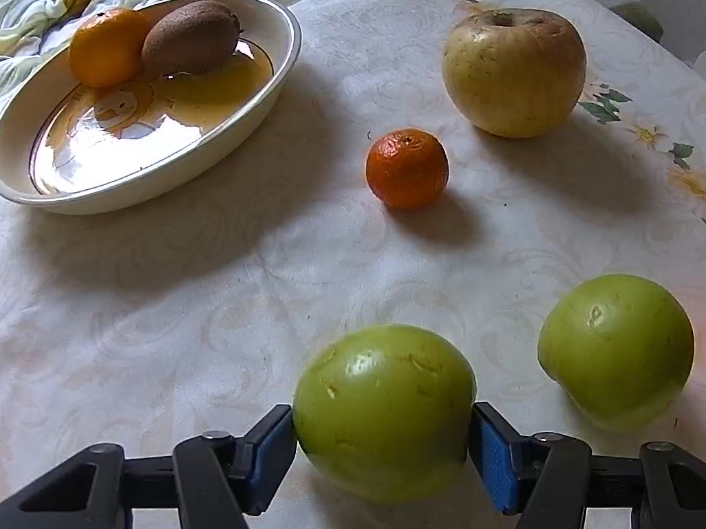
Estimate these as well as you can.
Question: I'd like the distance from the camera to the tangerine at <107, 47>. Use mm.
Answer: 249 mm

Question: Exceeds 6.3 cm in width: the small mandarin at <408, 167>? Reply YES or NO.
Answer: NO

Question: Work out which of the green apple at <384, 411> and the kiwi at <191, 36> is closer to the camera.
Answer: the green apple

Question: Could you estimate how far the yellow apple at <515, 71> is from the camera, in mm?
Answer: 201 mm

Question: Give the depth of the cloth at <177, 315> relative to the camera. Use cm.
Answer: 19.6 cm

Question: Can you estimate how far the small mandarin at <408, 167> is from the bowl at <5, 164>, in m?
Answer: 0.222 m

